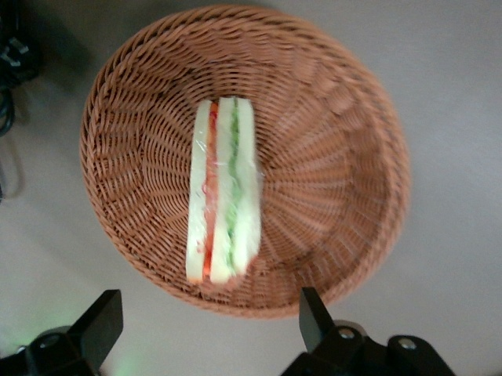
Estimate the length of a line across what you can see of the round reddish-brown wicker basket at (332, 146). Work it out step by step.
True span ≈ 27.9 cm
Opposite edges: (94, 208), (395, 114)
Span in the image = √((395 − 94)² + (208 − 114)²) = 315 px
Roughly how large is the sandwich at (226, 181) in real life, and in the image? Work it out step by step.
True span ≈ 14.6 cm
Opposite edges: (221, 283), (231, 98)
Span in the image = √((231 − 221)² + (283 − 98)²) = 185 px
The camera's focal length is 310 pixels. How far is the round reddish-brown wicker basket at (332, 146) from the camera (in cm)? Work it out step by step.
Distance = focal length × true span ÷ span in the image = 310 × 27.9 ÷ 315 = 27.5 cm
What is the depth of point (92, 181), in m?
0.28
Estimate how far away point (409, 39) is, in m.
0.24
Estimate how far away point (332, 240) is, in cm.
30.9
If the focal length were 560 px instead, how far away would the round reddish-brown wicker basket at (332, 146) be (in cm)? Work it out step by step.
Distance = focal length × true span ÷ span in the image = 560 × 27.9 ÷ 315 = 49.6 cm
